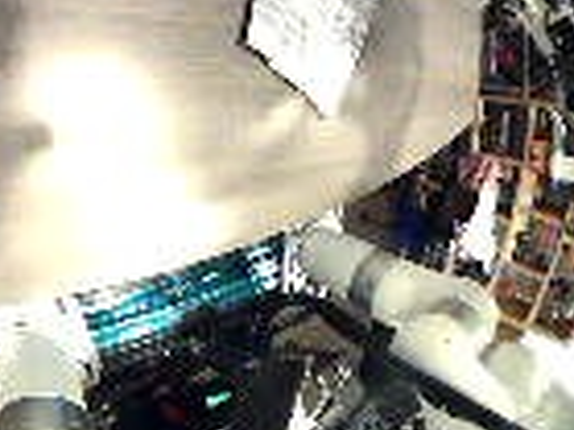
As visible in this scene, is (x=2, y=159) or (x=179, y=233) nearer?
(x=2, y=159)

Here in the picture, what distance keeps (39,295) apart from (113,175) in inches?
5.07

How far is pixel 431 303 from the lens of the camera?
0.40 metres

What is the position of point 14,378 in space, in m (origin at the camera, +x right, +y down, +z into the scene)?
(-0.244, 0.179, 0.215)

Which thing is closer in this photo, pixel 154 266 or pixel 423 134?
pixel 154 266

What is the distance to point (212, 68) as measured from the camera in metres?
0.25

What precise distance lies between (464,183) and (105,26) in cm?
184.3

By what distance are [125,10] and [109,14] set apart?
0.046 feet

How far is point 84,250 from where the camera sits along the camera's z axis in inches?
9.03

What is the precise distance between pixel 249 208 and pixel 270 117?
3.88 inches

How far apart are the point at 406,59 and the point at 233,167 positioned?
35.7 cm

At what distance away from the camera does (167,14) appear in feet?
0.67

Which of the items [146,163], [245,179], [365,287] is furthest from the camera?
[365,287]

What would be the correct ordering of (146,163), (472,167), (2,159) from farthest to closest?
(472,167) → (146,163) → (2,159)

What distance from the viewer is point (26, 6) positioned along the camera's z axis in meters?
0.13

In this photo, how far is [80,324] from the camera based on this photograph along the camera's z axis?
1.074ft

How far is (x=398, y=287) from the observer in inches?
16.89

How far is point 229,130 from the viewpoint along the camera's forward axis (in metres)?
0.28

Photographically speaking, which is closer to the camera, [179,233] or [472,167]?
[179,233]

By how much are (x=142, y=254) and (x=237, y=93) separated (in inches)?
6.94

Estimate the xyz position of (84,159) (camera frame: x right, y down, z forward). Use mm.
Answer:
(-153, -39, 203)

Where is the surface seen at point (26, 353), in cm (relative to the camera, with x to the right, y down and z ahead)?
(-25.6, 16.5, 24.7)

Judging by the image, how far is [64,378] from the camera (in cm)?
25.7
